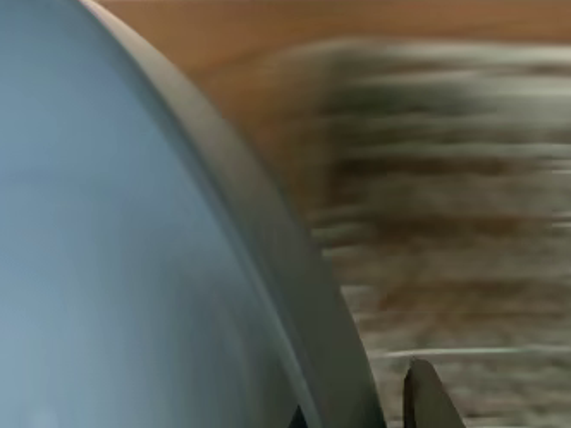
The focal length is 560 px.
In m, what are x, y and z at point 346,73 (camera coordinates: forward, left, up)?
(0.506, -0.057, 0.129)

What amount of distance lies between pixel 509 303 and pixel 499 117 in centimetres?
15.9

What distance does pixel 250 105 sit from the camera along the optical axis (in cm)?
51.4

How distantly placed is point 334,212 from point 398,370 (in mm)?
135

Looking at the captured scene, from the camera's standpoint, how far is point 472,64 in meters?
0.438

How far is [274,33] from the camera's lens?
0.543m

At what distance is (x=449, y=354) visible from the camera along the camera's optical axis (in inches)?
16.03

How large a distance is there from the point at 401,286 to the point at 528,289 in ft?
0.336

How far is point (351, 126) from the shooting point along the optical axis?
48.3cm

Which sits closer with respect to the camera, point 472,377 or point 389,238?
point 472,377

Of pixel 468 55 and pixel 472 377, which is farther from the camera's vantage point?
pixel 468 55

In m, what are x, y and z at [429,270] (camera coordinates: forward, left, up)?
(0.435, -0.115, -0.045)

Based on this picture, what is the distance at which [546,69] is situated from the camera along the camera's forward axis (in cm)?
42.3

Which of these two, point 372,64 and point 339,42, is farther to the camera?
point 339,42

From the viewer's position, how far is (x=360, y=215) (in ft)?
1.493

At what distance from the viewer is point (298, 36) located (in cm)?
54.2

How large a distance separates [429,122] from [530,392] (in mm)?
234

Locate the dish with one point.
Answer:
[43, 243]
